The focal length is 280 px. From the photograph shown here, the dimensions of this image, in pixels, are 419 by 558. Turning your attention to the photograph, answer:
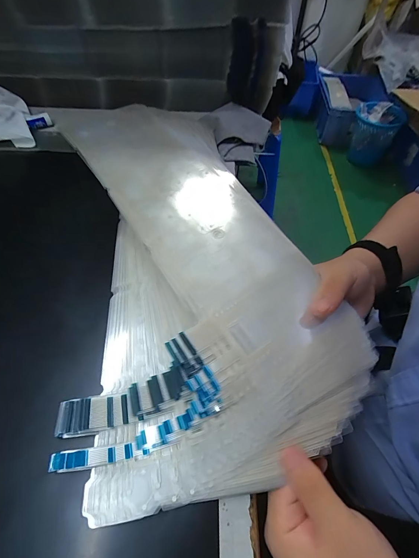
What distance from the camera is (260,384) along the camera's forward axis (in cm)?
19.7

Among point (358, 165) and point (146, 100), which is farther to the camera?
point (358, 165)

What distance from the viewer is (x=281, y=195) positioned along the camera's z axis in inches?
71.05

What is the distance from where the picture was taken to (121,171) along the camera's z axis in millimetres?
338

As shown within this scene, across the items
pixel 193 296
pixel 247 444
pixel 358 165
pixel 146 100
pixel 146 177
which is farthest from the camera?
pixel 358 165

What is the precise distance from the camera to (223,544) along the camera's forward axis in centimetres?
16.6

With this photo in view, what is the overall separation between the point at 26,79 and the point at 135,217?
1.078 feet

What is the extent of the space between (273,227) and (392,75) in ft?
7.941

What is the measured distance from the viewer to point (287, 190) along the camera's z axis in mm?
1838

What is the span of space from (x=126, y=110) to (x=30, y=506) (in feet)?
1.565

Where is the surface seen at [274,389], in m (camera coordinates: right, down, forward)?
(0.048, 0.082, 0.197)

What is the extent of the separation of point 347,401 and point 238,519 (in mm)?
113

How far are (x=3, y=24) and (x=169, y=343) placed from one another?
1.538 feet

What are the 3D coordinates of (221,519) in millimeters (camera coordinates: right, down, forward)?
(8, 158, 173)

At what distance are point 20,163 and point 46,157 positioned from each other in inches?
1.42

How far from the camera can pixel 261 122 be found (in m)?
0.460

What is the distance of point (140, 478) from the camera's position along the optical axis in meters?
0.174

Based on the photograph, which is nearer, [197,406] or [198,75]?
[197,406]

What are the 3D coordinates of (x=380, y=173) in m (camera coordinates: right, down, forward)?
(1.161, -0.703, 1.877)

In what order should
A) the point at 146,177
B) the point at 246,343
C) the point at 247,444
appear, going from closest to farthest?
1. the point at 247,444
2. the point at 246,343
3. the point at 146,177

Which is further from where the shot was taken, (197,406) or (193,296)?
(193,296)

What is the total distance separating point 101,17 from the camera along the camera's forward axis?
381 mm

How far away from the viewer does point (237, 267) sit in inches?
10.26
